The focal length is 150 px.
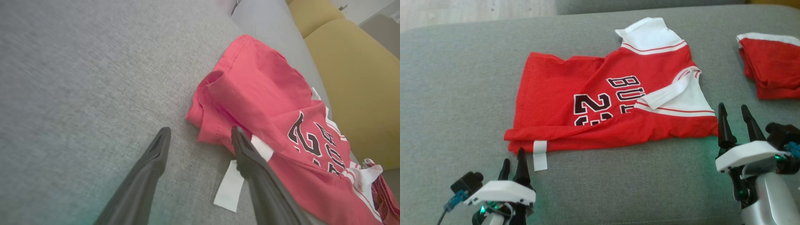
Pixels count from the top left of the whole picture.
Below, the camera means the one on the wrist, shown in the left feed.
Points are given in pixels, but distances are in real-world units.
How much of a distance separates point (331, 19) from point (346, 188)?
1.616m

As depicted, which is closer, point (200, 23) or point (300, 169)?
point (300, 169)

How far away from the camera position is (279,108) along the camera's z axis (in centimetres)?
20.9

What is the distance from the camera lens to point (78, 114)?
87 mm

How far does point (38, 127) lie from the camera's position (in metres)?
0.076

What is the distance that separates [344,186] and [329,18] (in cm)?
164.7

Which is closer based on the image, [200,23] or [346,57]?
[200,23]

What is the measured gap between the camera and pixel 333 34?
105.8 cm

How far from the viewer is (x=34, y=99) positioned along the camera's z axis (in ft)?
0.257

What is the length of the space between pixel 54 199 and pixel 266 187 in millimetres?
101

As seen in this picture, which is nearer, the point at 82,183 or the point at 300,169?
the point at 82,183

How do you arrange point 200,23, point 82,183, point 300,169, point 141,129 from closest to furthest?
point 82,183 → point 141,129 → point 300,169 → point 200,23

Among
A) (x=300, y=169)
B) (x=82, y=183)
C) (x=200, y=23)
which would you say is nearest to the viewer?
(x=82, y=183)

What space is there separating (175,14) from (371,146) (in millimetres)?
861

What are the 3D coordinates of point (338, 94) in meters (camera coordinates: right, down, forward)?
(0.709, -0.132, 0.760)

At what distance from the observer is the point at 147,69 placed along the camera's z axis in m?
0.123

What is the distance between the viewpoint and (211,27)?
0.213 m

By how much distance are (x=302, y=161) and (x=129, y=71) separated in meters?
0.173

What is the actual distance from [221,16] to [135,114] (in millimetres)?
244

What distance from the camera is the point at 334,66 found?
0.886m

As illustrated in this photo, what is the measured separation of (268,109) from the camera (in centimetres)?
19.1

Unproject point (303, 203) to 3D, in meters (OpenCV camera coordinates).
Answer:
(0.108, 0.087, 0.156)

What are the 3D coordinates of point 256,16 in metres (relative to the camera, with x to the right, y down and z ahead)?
(0.240, -0.442, 0.642)
